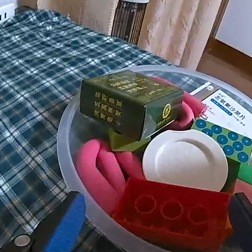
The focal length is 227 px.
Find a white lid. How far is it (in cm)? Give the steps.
Position in the image: (184, 160)
Edge pixels: (145, 151), (227, 164)
Span in pixels = √((227 − 145)² + (164 − 151)²) = 83 px
True span ≈ 6.6 cm
Distance = focal length × true span ÷ span in pixels = 227 × 6.6 ÷ 83 = 18.1 cm
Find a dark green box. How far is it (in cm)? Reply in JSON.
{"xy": [126, 101], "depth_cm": 16.4}
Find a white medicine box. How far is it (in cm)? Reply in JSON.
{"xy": [243, 120], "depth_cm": 22.8}
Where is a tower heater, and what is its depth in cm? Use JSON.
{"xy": [133, 5], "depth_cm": 55.9}
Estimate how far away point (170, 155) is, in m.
0.176
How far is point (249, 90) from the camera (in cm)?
202.7
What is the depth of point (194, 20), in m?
1.222
